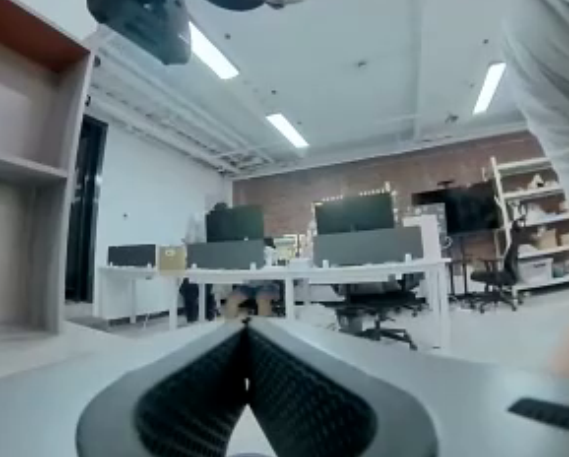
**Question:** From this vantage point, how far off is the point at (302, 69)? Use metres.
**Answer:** 2.983 metres

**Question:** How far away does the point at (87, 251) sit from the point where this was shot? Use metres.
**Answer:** 3.065 metres

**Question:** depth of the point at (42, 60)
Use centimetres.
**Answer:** 44.2 centimetres

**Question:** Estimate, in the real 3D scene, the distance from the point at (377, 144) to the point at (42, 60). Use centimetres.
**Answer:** 471.8 centimetres

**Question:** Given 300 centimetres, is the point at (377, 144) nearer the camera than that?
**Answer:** No

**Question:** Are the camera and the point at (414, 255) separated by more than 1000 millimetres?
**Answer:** Yes

